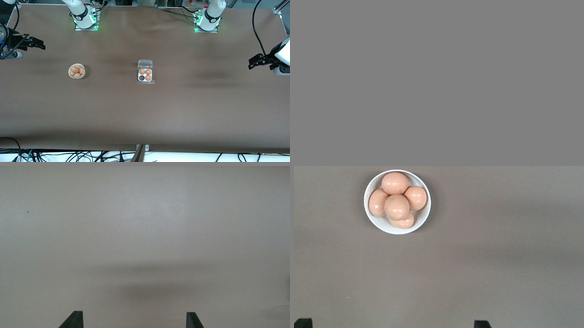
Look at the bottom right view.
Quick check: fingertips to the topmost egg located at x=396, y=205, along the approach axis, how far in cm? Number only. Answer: 30.3
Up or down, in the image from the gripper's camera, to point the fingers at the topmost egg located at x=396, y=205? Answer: up
